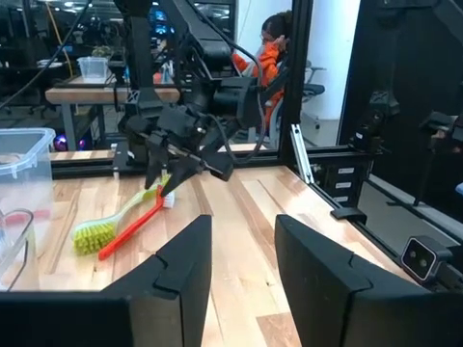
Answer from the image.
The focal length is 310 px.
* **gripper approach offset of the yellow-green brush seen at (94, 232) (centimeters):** 31
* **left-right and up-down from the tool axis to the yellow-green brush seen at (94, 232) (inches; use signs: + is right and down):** -8, 7
